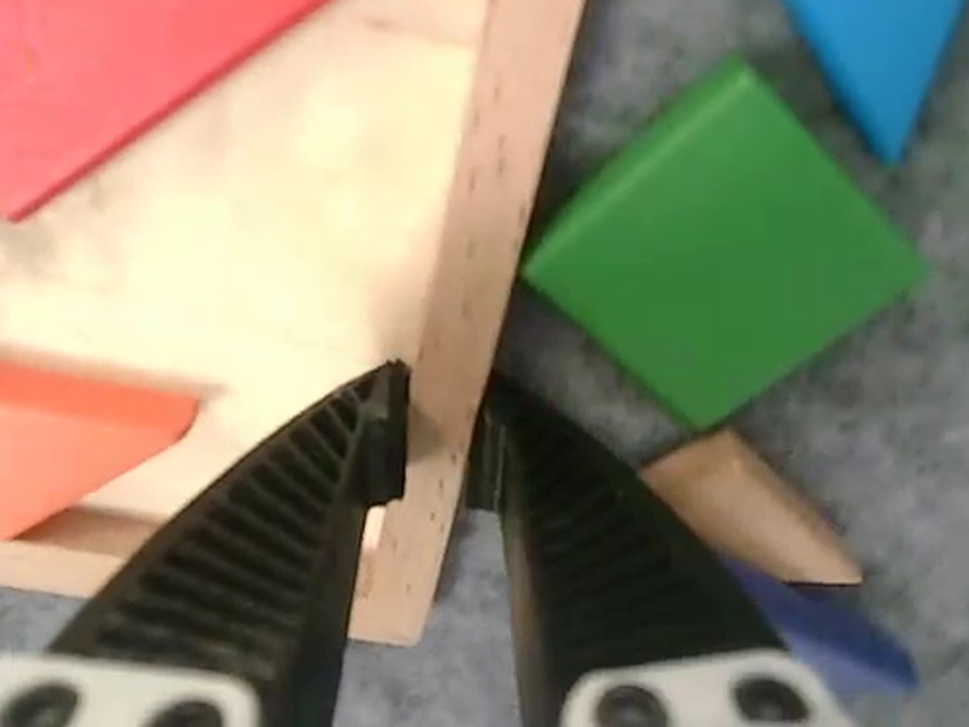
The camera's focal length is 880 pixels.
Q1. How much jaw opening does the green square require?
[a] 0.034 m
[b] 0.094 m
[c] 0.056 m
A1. a

